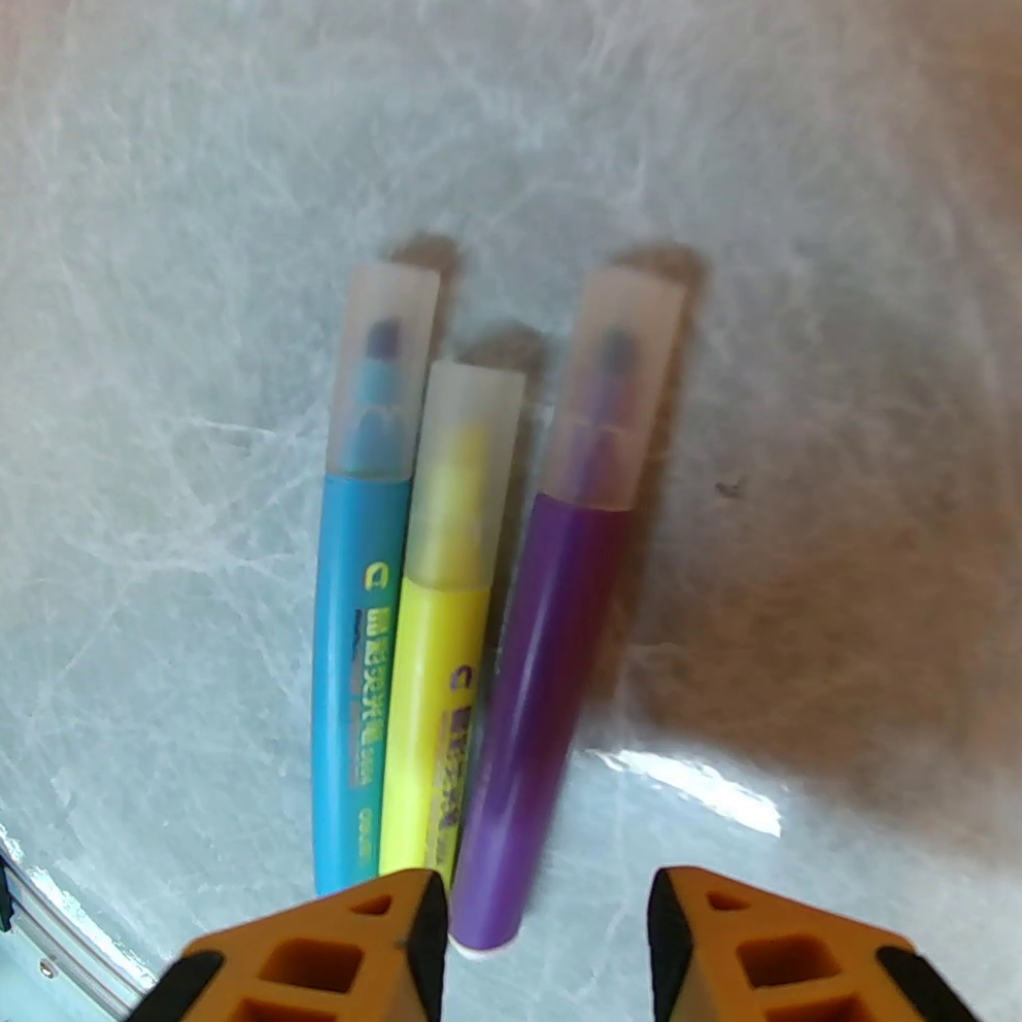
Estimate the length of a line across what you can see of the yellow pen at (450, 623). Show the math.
Real span ≈ 1.4 cm
Opposite edges: (399, 616), (485, 629)
Span in the image = sqrt((485 - 399)^2 + (629 - 616)^2) = 87 px
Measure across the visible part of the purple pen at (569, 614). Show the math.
Real span ≈ 1.5 cm
Opposite edges: (511, 600), (602, 622)
Span in the image = sqrt((602 - 511)^2 + (622 - 600)^2) = 94 px
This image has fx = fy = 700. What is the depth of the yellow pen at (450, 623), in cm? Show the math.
Distance from the camera = focal length * real span / span in the image = 700 * 1.4 / 87 = 11.3 cm
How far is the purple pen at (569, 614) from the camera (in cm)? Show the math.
Distance from the camera = focal length * real span / span in the image = 700 * 1.5 / 94 = 11.2 cm
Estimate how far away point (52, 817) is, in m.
0.181
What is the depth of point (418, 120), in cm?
10.9
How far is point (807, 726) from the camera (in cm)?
11.1
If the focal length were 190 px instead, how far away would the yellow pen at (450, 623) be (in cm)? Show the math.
Distance from the camera = focal length * real span / span in the image = 190 * 1.4 / 87 = 3.1 cm
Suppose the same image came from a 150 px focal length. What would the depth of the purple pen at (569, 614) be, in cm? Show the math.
Distance from the camera = focal length * real span / span in the image = 150 * 1.5 / 94 = 2.4 cm
